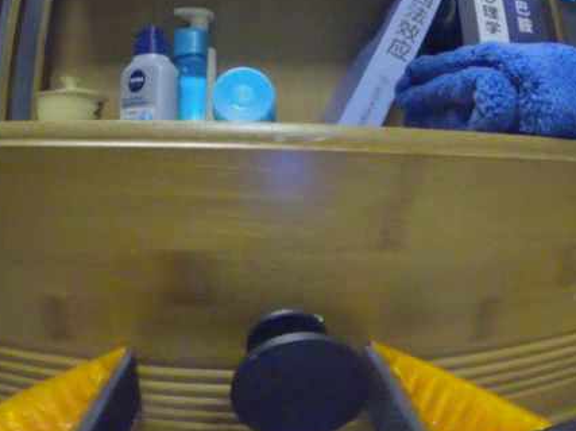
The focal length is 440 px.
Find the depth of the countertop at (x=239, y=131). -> It's roughly 142 mm from the lens.
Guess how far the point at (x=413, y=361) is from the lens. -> Estimated at 132 mm.
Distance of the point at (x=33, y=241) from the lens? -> Maybe 132 mm.
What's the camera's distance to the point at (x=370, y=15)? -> It's 499 mm away.
